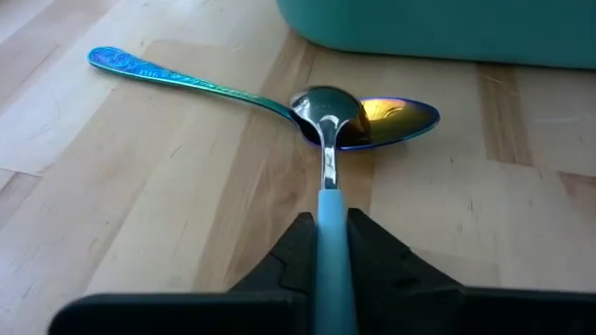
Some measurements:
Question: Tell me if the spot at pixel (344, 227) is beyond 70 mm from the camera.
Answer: yes

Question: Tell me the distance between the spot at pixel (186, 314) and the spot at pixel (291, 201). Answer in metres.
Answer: 0.060

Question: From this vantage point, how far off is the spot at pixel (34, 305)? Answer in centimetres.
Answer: 8.5

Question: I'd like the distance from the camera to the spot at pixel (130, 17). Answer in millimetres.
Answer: 158

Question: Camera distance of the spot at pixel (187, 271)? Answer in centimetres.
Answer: 8.6

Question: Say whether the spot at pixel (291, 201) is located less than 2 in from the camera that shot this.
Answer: no

